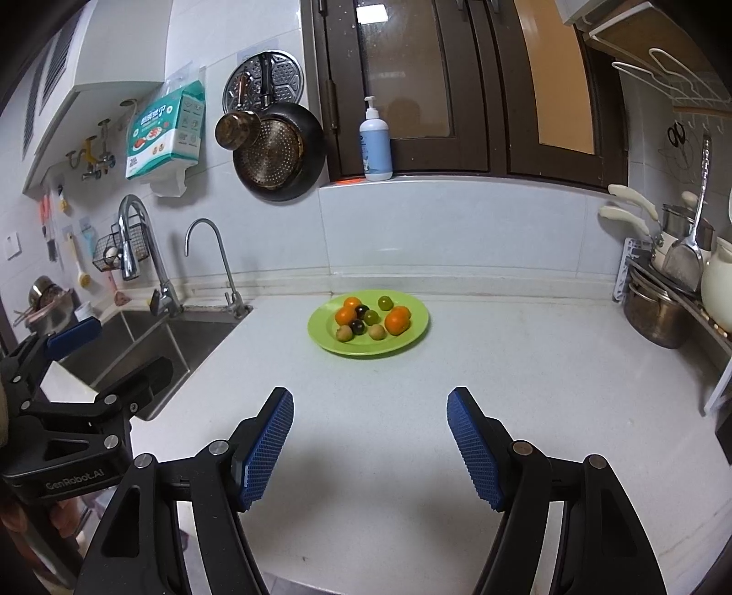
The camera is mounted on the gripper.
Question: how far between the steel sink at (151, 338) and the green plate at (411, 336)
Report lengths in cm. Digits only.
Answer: 66.7

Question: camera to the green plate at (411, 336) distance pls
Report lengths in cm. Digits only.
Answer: 44.8

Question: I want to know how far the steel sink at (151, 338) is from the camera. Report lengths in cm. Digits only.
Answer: 58.7

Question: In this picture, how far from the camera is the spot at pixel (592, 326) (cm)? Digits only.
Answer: 43.6

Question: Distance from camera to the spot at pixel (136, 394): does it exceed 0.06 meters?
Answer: yes

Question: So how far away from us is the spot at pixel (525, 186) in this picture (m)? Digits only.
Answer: 0.458

